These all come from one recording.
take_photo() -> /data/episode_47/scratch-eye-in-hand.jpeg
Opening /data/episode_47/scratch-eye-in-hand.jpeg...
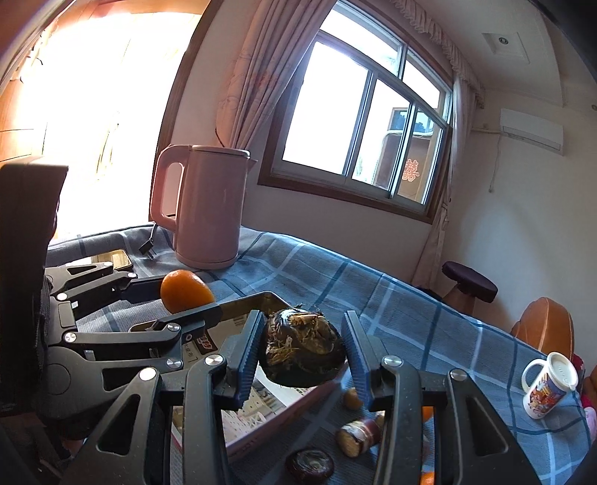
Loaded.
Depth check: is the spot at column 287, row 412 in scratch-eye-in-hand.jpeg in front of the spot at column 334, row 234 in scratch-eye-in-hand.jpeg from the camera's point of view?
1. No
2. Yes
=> 2
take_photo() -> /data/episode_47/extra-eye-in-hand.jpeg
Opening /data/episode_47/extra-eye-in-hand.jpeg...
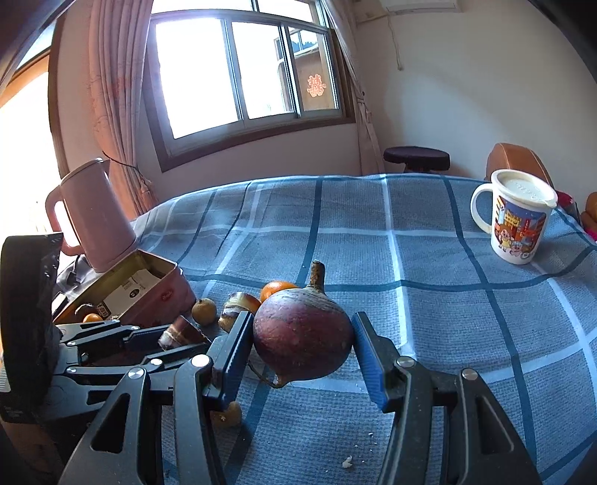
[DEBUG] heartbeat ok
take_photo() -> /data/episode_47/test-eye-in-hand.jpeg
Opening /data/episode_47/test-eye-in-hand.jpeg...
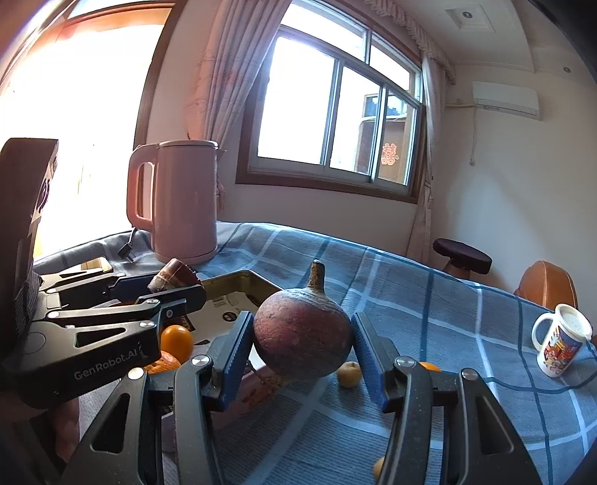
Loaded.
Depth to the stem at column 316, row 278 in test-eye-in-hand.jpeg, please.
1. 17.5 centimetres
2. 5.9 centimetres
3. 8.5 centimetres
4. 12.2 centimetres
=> 4
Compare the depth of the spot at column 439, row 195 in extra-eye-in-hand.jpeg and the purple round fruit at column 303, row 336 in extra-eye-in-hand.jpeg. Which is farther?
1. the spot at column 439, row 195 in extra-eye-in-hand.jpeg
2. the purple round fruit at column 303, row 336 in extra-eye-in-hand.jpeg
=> 1
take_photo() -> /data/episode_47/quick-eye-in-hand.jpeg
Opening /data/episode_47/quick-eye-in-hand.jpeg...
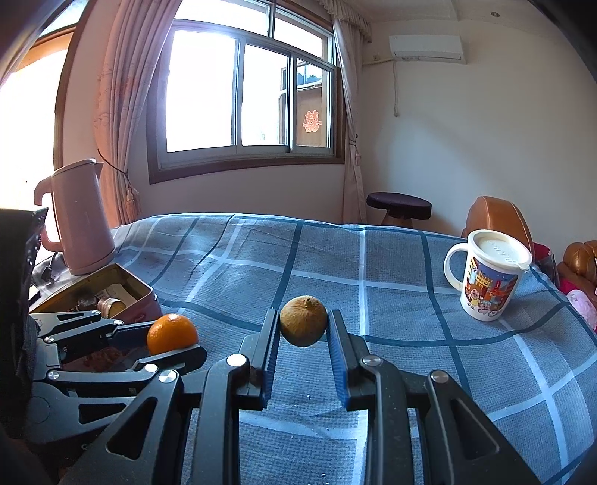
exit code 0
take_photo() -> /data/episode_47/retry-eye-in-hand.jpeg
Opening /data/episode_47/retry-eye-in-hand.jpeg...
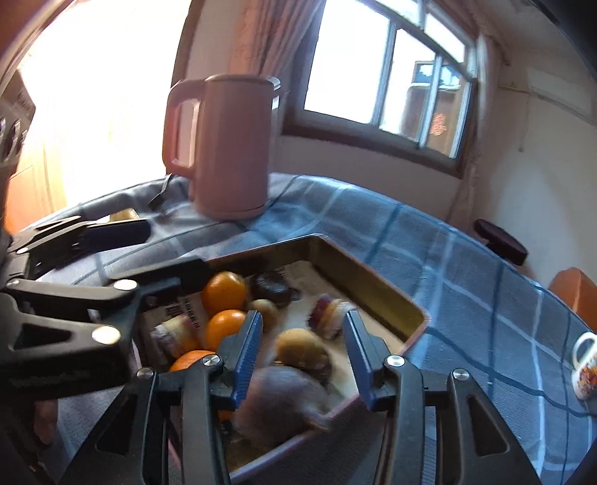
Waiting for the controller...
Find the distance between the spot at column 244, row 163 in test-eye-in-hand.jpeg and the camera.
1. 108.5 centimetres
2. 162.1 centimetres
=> 1
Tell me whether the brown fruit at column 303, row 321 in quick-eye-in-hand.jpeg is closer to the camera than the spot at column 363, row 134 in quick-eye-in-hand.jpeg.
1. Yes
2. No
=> 1
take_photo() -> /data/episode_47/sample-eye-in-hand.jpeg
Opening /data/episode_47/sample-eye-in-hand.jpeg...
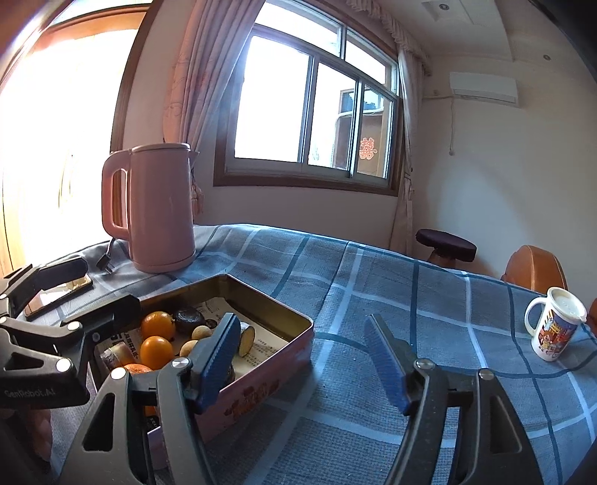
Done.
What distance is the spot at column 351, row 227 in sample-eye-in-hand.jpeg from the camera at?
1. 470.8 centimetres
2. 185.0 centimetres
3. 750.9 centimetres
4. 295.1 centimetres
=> 2
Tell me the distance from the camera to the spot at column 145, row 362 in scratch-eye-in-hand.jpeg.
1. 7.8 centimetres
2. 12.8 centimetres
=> 1
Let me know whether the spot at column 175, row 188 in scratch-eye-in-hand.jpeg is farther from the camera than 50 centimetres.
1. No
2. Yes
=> 2
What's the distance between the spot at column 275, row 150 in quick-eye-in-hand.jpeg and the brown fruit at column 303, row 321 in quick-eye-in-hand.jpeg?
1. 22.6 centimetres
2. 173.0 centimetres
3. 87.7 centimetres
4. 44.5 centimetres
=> 2
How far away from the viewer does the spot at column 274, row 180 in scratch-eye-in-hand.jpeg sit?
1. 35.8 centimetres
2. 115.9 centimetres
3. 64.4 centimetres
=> 2
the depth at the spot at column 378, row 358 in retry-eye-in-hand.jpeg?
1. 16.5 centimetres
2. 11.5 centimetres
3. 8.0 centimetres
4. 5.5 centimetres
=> 3
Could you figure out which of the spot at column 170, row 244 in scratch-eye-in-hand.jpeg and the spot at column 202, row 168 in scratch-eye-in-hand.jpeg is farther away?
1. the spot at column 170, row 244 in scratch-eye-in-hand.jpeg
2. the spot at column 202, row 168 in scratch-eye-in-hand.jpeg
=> 1
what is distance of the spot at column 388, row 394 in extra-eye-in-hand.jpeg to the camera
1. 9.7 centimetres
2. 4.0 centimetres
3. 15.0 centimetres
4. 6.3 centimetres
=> 4
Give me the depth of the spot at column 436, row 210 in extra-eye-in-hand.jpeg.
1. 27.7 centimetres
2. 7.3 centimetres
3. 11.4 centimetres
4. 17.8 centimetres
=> 1
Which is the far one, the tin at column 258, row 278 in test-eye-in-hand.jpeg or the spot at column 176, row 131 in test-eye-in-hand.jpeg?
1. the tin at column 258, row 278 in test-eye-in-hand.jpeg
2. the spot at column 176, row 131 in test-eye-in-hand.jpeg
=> 2
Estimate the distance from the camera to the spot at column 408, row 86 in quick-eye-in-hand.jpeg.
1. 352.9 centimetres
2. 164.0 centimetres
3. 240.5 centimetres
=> 2
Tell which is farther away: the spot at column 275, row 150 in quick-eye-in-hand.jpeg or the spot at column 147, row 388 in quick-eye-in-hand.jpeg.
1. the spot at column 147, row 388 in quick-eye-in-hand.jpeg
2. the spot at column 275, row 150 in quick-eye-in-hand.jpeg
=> 2
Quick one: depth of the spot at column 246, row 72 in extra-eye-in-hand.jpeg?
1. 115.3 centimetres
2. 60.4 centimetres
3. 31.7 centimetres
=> 1
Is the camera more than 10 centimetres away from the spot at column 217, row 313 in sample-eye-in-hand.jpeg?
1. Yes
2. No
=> 1
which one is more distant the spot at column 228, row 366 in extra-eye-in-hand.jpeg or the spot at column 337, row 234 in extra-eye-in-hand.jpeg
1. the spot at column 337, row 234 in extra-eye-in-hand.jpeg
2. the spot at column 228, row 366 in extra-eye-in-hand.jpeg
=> 1
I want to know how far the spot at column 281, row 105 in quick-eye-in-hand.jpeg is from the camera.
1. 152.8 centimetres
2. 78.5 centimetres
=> 1
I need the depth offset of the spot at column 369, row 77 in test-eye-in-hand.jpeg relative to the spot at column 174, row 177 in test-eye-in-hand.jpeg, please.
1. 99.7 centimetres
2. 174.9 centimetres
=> 1
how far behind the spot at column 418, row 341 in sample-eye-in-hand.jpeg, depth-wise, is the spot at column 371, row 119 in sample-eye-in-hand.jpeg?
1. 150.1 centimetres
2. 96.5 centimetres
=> 1
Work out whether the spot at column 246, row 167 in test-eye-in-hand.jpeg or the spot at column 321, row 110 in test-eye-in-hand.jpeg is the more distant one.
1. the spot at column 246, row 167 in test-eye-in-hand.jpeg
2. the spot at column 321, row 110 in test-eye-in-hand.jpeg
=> 2
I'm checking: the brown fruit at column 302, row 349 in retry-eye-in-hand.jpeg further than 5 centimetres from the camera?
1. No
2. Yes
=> 2
